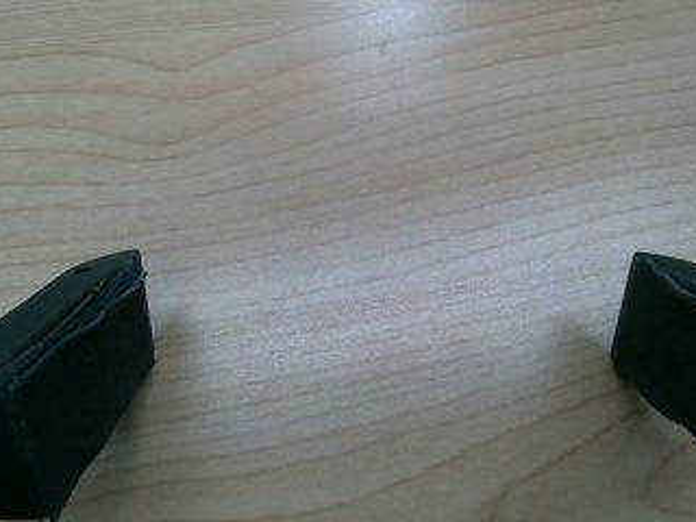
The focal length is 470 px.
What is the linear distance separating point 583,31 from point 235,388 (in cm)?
14.1

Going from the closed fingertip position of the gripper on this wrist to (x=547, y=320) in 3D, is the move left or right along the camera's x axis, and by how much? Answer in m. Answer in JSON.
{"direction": "right", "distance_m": 0.039}

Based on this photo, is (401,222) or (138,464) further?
(401,222)

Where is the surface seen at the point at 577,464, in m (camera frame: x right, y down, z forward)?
(0.047, 0.042, 0.098)

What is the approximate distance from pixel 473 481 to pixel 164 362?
70 mm

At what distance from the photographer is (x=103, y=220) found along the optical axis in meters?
0.117

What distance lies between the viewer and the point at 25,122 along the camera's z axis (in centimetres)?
12.7

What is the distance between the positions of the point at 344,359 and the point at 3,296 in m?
0.083

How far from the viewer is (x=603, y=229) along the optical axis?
11.8cm

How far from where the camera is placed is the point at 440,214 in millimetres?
119

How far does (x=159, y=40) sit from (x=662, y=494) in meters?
0.171

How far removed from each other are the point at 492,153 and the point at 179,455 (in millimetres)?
105

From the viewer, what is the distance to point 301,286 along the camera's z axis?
112mm

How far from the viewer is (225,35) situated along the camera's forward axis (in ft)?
0.462

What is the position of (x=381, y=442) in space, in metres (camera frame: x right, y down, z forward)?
(0.007, 0.038, 0.099)

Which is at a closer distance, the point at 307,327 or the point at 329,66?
the point at 307,327

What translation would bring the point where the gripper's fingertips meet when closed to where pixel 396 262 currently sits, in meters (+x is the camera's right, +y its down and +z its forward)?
(0.005, -0.002, 0.002)

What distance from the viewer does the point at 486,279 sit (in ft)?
0.371

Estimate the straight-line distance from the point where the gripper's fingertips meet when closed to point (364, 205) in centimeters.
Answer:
1.8

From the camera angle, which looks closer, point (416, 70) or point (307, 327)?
point (307, 327)

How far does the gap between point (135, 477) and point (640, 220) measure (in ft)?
0.429

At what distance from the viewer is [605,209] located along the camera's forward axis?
0.121m

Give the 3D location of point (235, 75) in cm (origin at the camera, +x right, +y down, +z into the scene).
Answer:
(-3.2, -5.4, 13.5)

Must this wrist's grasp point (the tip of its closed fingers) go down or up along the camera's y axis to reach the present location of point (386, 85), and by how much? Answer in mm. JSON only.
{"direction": "up", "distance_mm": 52}

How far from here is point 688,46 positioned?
141mm
